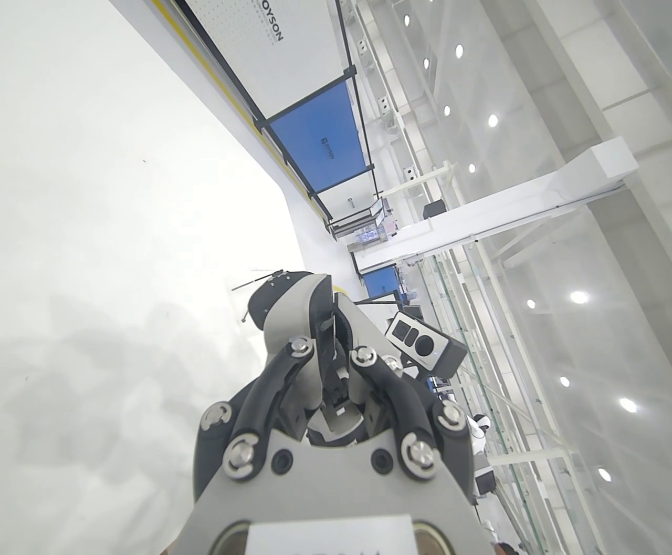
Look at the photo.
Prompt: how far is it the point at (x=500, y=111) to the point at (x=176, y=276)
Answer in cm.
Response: 417.4 cm

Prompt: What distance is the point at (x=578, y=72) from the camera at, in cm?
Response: 191.2 cm

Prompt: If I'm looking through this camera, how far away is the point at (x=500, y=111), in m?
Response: 2.915 m

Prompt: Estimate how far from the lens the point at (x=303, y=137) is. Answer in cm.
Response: 243.4 cm

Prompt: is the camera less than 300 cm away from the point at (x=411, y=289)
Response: nope

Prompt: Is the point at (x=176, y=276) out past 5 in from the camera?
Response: yep

